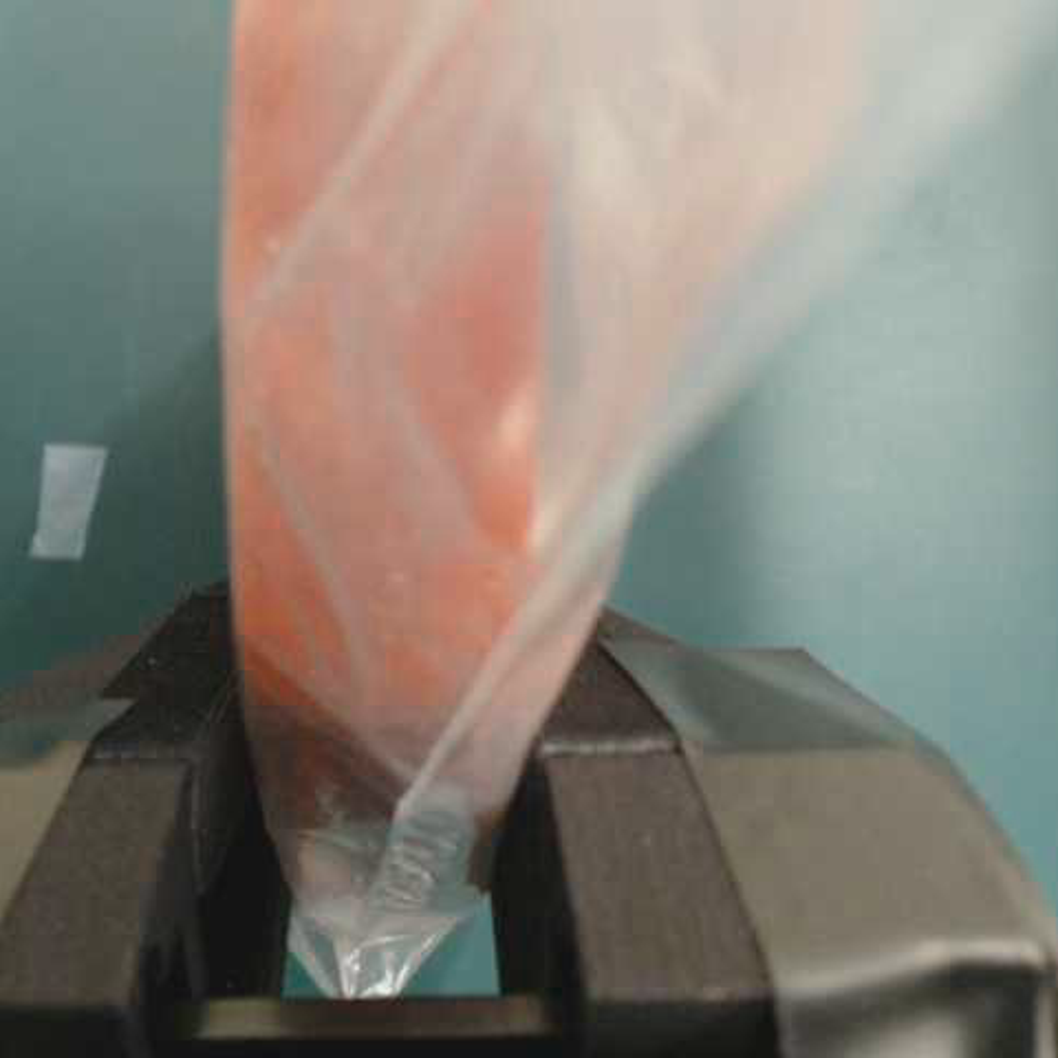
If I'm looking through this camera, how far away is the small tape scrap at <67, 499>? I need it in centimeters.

About 15.6 cm

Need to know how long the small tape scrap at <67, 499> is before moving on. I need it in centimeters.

About 1.3 cm

